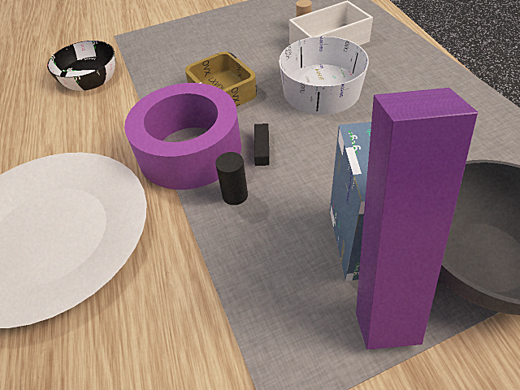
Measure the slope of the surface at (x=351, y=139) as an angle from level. around 0 degrees
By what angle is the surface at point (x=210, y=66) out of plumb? around 0 degrees
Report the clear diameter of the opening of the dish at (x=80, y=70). around 3 in
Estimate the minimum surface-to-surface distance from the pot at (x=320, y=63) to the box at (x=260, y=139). around 2 in
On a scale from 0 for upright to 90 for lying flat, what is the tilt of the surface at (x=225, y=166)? around 89 degrees
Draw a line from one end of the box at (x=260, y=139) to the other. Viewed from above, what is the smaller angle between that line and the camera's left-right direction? around 90 degrees
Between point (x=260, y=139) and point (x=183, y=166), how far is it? around 4 in
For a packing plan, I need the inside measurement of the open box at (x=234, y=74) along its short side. around 2 in
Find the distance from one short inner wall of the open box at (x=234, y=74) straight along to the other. around 3 in
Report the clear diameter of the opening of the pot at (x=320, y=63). around 4 in
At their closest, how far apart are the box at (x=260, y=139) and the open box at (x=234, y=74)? around 2 in
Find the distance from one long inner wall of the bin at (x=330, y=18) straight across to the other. around 2 in
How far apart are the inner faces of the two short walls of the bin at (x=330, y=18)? around 4 in
